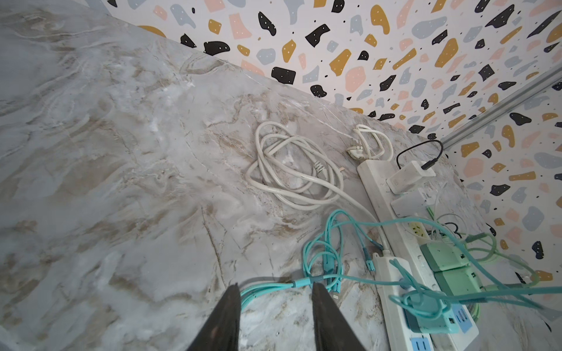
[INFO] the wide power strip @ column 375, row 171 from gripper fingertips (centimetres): 35
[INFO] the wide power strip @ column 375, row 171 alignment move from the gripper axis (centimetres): right: 19; down: 7
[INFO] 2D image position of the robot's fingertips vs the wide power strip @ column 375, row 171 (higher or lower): lower
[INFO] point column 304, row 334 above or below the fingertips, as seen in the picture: below
